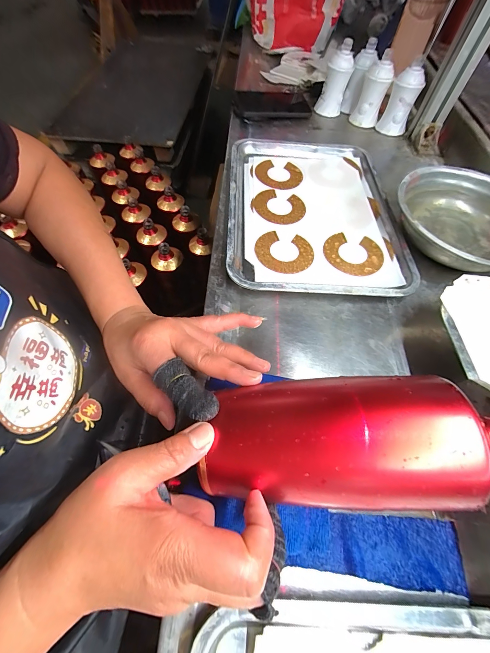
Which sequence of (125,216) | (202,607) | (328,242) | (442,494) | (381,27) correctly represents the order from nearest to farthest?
1. (442,494)
2. (202,607)
3. (328,242)
4. (125,216)
5. (381,27)

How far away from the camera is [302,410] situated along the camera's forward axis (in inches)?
7.52

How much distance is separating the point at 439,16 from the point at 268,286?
0.692 meters

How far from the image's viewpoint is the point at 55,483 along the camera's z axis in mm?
182

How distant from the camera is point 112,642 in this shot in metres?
0.261

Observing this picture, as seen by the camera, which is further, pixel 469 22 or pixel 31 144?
pixel 469 22

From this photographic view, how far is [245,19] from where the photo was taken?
36.11 inches

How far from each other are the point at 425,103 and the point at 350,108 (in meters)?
0.146

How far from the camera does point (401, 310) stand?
0.368 m

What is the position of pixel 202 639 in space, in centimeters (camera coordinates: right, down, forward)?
(-2.9, 21.2, 19.4)

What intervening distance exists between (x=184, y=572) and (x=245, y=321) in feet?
0.599

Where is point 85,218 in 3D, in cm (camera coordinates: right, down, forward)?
(-17.7, -12.1, 29.5)

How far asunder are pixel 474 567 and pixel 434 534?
3.6cm

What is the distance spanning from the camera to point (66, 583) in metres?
0.143

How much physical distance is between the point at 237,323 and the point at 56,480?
0.590ft

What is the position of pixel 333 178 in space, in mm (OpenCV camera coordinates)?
(159, -267, 492)

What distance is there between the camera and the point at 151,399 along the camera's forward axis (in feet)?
0.739

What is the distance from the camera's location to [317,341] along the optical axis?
0.335 meters

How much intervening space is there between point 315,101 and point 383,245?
463 mm

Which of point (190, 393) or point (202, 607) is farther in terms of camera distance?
point (202, 607)

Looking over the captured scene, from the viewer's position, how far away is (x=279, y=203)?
1.474ft

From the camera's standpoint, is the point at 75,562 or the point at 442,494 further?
the point at 442,494

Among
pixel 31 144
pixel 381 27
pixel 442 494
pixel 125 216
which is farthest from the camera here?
pixel 381 27
